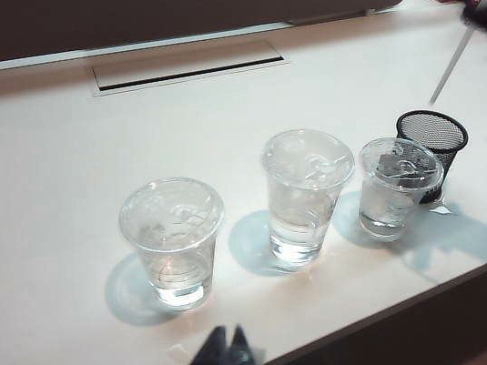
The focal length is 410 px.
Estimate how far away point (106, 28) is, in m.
0.818
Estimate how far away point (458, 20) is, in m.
1.092
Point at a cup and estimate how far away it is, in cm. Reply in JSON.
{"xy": [171, 217], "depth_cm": 38.6}
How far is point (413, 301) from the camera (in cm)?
48.4
